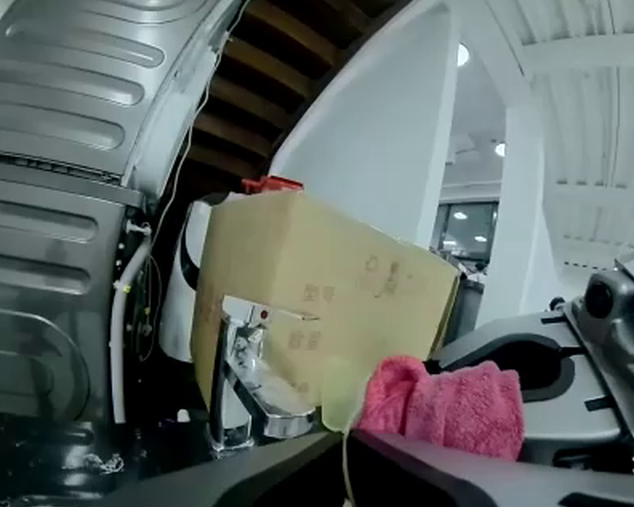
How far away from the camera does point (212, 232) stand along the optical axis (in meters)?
0.624

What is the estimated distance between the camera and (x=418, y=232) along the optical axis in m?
0.817

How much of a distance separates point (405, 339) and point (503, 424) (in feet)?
1.572

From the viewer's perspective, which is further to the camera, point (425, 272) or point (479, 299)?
point (479, 299)

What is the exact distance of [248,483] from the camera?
0.146 ft

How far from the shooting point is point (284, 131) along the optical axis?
1727 mm

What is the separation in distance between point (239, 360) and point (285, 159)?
199.9 centimetres

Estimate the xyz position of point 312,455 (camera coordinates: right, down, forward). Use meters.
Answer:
(-0.004, 0.072, 0.069)

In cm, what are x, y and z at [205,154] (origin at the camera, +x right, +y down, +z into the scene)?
(-86.8, -79.2, 183.8)

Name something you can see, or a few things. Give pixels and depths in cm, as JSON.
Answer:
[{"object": "chrome tap", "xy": [250, 378], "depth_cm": 18.5}, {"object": "cloth", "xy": [453, 410], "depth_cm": 7.3}, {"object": "cardboard box", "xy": [319, 282], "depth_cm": 35.5}]

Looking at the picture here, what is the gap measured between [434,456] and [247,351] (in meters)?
0.205

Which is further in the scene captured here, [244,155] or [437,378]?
[244,155]

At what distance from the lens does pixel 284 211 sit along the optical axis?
332 mm

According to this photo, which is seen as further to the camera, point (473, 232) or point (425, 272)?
point (473, 232)

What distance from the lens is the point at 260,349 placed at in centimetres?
23.9

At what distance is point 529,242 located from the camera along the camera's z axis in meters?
1.114

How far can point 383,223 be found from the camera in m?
0.953

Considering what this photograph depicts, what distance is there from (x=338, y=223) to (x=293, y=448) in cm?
31.6
